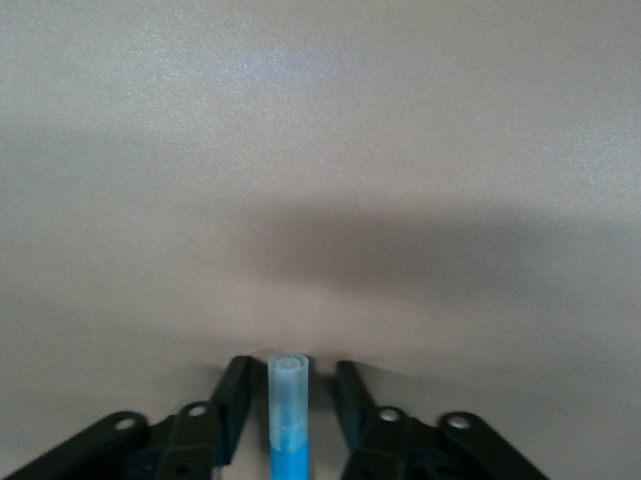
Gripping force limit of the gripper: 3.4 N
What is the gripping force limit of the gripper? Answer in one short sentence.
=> The gripper's gripping force limit is 3.4 N.
Is the blue marker at pixel <288, 440> more distant from the camera than 20 centimetres?
=> no
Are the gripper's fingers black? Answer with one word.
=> Yes
Can you tell how far pixel <47, 435> is from the camera, in cm?
=> around 16.7 centimetres
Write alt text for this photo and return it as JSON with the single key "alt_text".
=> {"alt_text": "A blue cylindrical object with a translucent end between two black gripper fingers, over a plain grey surface"}
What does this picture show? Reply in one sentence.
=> A robot gripper's two black fingers are on either side of a blue cylindrical object with a translucent end, against a plain greyish surface.
Range to pixel <140, 364>, in cm?
=> around 15.8 centimetres
For this image, determine the depth of pixel <171, 250>. Use cm.
=> around 14.8 centimetres
